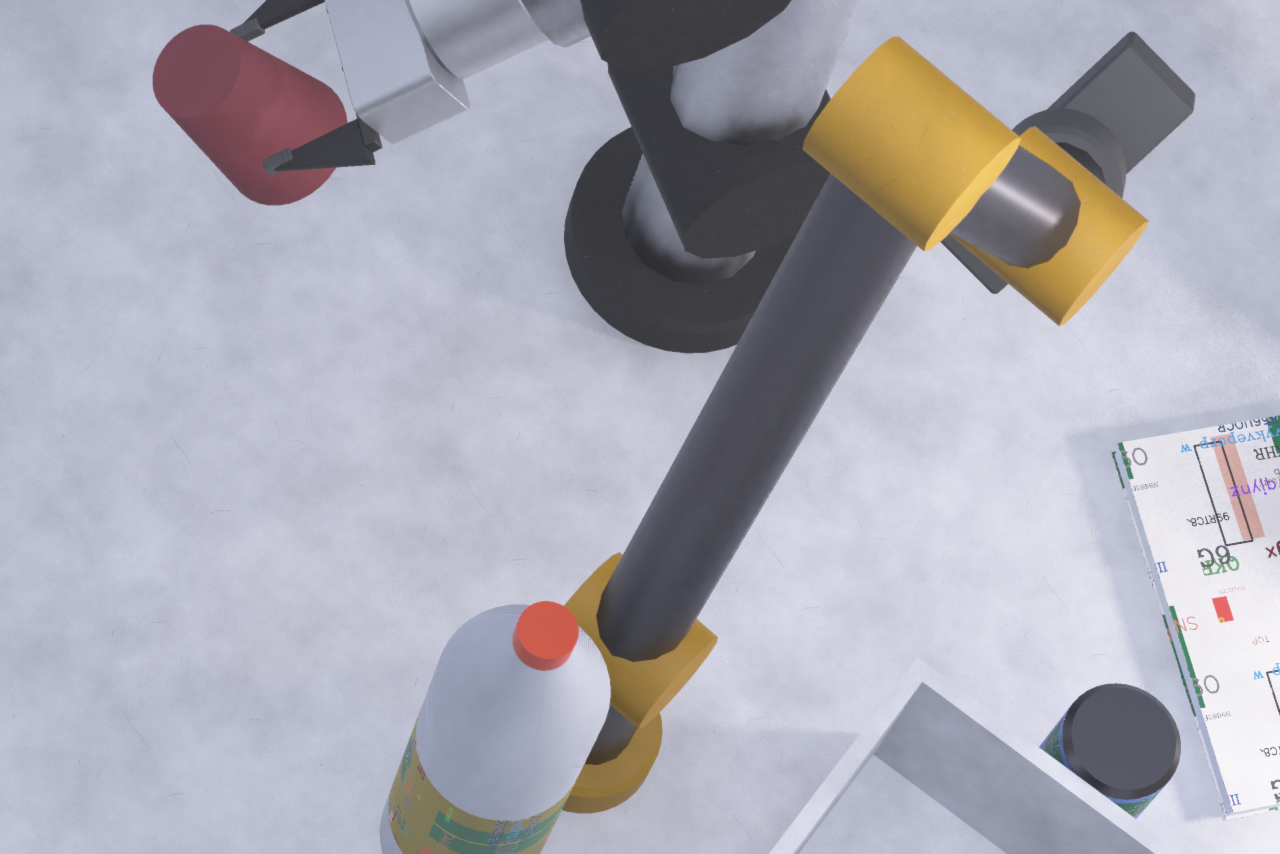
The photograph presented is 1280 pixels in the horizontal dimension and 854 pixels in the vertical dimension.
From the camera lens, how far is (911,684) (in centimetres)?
229.9

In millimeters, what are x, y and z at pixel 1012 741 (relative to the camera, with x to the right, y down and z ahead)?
(199, 168, 2295)

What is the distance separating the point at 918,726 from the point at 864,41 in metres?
0.470

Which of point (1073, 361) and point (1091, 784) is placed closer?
point (1091, 784)

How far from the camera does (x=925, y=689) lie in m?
2.305

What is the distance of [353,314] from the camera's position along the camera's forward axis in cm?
246.3

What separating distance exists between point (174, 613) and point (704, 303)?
354mm

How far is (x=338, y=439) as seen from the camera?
7.970 ft

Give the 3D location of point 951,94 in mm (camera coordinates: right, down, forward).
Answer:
(131, -140, 1808)

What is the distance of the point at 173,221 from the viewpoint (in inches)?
97.10

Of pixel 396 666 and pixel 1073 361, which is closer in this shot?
pixel 396 666

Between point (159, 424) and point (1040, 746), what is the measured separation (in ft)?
1.716

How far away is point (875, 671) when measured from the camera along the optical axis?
242.9cm

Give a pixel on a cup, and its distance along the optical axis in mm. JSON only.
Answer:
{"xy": [245, 109], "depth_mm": 2079}

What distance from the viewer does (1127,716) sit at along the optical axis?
2.311 metres

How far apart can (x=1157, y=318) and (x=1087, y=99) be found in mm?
505

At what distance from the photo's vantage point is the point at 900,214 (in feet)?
5.934
